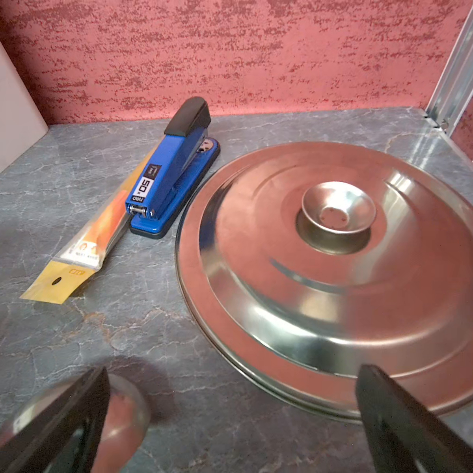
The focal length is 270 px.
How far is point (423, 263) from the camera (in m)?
0.193
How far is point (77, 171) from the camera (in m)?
0.322
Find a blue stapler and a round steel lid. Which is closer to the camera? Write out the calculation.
Blue stapler: at (184, 155), depth: about 26.3 cm
Round steel lid: at (308, 301), depth: about 18.0 cm
Comparison: 18.0 < 26.3
Closer: round steel lid
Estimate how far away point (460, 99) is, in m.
0.369
